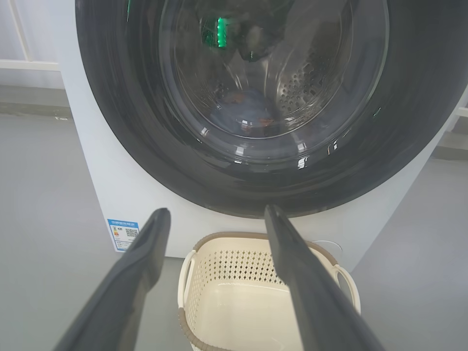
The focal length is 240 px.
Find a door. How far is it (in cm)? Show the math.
Position in the image: (424, 122)
Edges: (100, 109), (452, 109)
Size in pixels = 452 - 100 = 352 px
True size: about 47.4 cm
Depth = focal length * true size / size in pixels = 240 * 47.4 / 352 = 32.3 cm
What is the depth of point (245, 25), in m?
0.305
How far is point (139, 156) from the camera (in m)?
0.378
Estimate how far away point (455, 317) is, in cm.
54.7
